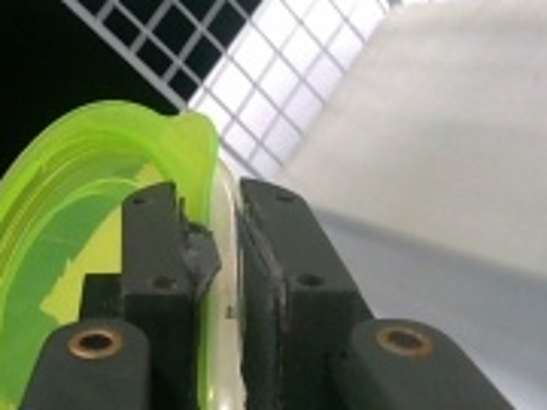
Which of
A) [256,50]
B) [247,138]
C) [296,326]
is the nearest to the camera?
[296,326]

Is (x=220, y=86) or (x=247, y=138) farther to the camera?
(x=220, y=86)

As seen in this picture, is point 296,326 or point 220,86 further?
point 220,86

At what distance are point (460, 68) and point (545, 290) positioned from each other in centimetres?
13.7

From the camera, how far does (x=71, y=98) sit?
1.154 metres

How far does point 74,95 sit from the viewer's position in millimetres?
1158

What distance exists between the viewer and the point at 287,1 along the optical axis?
561 mm

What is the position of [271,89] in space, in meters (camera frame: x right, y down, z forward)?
(-0.003, -0.087, 0.507)

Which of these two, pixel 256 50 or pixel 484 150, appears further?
pixel 256 50

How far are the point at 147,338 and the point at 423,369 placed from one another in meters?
0.028

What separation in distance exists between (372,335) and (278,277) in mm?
13

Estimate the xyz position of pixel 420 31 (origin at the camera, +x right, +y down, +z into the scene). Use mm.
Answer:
(86, -104, 417)

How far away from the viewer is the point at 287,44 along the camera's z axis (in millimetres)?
528

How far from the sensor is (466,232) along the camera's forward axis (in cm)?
31.5

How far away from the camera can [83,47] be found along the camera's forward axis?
1146 millimetres

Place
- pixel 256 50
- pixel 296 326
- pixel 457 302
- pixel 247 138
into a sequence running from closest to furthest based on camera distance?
1. pixel 296 326
2. pixel 457 302
3. pixel 247 138
4. pixel 256 50

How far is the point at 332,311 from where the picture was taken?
0.258ft

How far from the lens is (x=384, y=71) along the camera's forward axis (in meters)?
0.417

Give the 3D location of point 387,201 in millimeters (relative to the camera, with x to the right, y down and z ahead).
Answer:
(56, -2, 356)

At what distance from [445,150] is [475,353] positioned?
0.344 feet

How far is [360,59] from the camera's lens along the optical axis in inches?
17.37

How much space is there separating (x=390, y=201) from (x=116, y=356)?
0.976 ft

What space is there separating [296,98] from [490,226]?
0.680 feet
